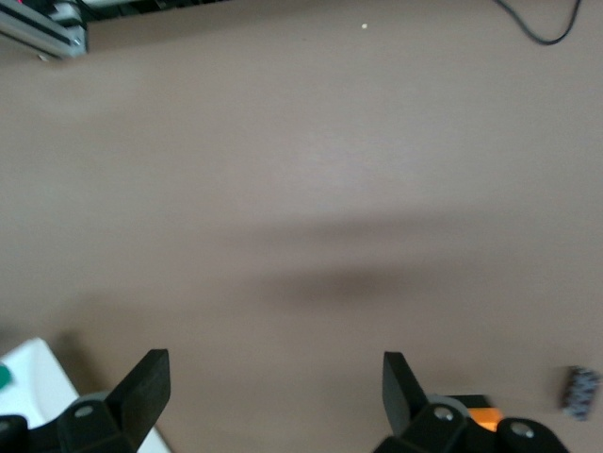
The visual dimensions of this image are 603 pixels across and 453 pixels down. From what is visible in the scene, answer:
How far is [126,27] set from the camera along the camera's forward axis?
20.41 inches

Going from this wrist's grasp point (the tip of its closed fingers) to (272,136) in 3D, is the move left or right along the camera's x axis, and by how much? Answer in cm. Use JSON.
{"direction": "left", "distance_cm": 3.3}

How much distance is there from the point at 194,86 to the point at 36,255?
14.62 inches

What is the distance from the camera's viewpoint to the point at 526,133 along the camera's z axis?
46.4 centimetres

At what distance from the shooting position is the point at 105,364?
0.582 m

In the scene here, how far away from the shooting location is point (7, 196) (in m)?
0.572

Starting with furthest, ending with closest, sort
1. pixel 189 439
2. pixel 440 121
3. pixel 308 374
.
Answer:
1. pixel 189 439
2. pixel 308 374
3. pixel 440 121

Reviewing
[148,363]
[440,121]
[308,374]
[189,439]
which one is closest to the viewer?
[148,363]

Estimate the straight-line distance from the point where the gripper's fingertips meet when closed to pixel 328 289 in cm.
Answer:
36.0

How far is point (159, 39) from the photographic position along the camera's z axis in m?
0.514

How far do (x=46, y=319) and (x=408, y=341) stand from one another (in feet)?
1.873

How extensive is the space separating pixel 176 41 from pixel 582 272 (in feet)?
2.078

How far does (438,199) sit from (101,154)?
1.619 ft

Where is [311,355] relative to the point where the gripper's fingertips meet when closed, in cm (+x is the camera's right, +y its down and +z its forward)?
(2.2, 12.7, 37.0)

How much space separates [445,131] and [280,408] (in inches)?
18.19

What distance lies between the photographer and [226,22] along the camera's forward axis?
0.499m

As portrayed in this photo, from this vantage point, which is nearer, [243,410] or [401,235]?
[401,235]

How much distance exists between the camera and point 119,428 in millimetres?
109

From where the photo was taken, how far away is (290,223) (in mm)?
517

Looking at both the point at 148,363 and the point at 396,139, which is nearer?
the point at 148,363

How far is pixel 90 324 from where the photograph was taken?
577mm

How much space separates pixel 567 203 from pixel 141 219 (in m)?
0.590

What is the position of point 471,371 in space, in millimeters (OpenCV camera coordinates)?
(234, 200, 506)

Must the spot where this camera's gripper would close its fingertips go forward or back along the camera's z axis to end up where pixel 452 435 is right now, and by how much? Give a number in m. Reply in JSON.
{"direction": "back", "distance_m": 0.068}

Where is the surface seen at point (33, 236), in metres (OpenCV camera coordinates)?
(-0.430, 0.013, 0.574)

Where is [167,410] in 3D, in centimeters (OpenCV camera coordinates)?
(-21.8, 29.0, 57.6)

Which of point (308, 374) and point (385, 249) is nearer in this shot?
point (385, 249)
